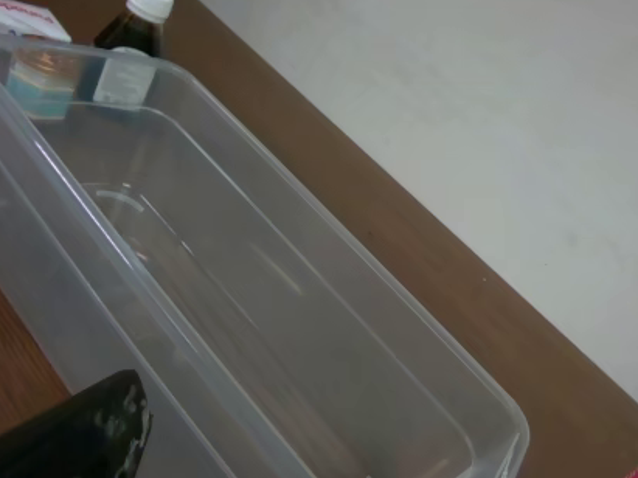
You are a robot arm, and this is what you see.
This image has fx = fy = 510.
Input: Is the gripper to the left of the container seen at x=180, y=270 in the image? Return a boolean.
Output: False
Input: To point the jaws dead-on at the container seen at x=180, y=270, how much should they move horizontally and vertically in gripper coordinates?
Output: Left by 14.2 cm; down by 10.3 cm.
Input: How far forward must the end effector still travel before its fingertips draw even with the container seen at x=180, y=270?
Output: 21.7 cm.
